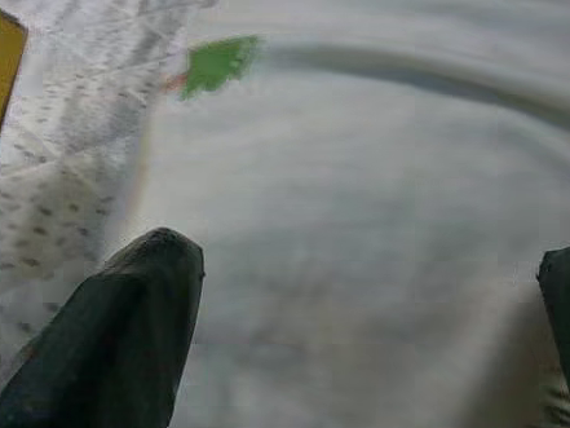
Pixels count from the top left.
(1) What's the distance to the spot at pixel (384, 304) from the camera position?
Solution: 18.2 centimeters
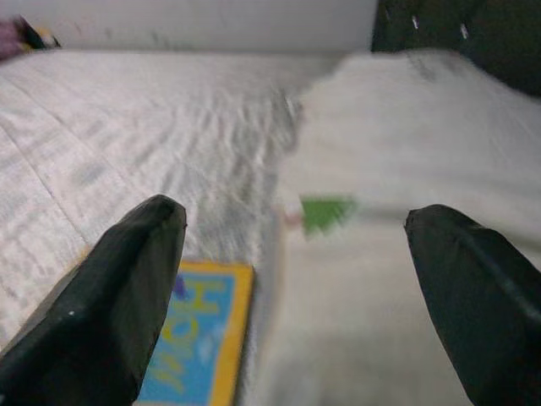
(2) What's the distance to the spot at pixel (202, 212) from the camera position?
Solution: 46.8 centimeters
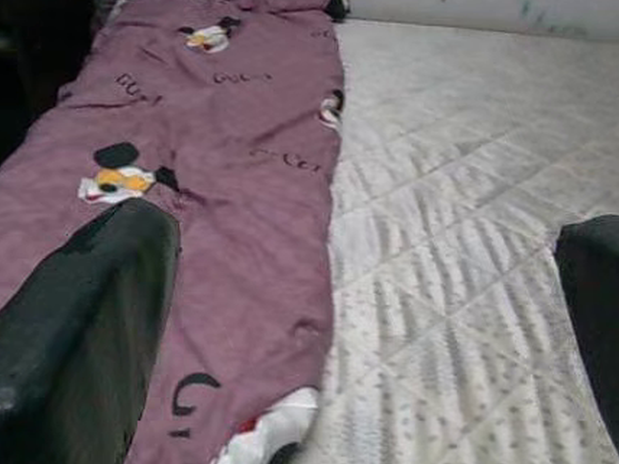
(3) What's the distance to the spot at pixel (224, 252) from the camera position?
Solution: 61.4 centimeters
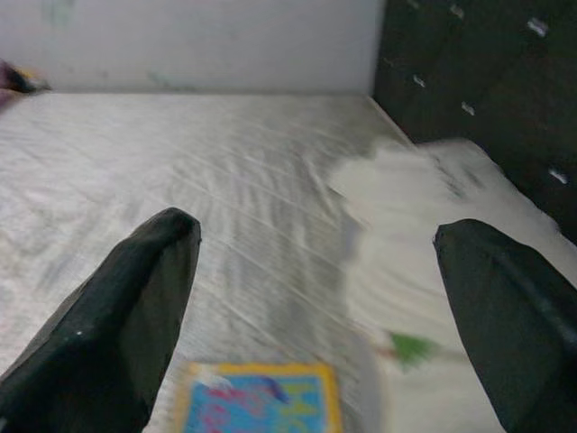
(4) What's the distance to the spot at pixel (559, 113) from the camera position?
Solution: 56.8 centimeters
